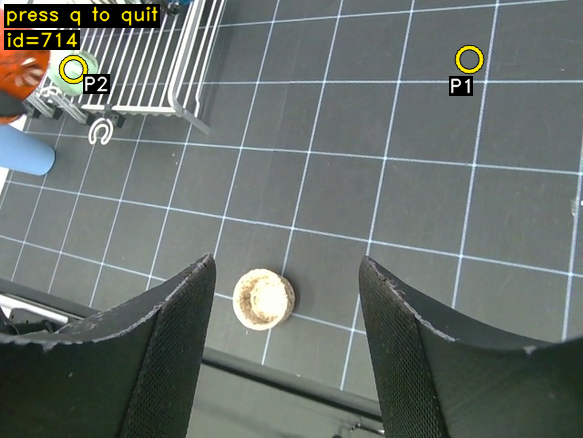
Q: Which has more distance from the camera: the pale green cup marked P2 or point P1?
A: I'd go with the pale green cup marked P2.
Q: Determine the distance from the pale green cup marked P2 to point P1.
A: Somewhere around 605 mm.
